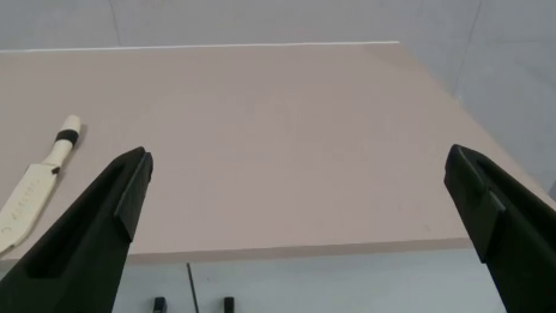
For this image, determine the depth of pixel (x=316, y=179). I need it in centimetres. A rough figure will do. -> 49
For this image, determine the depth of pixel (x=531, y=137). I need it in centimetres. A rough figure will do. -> 112
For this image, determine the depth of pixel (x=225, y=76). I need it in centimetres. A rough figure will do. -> 69
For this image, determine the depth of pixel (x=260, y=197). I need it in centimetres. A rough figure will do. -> 46
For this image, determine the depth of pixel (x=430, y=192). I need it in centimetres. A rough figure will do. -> 47
